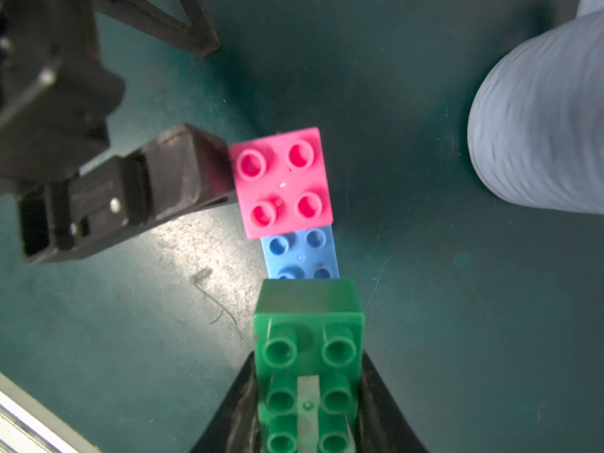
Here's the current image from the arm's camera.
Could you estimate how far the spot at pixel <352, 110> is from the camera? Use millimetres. 180 mm
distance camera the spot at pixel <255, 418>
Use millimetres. 71 mm
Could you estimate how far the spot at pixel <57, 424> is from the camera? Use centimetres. 22.7 cm
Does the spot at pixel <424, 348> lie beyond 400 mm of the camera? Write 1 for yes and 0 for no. 0
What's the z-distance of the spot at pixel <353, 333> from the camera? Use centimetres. 6.9 cm
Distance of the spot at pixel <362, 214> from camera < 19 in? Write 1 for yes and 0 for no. 1
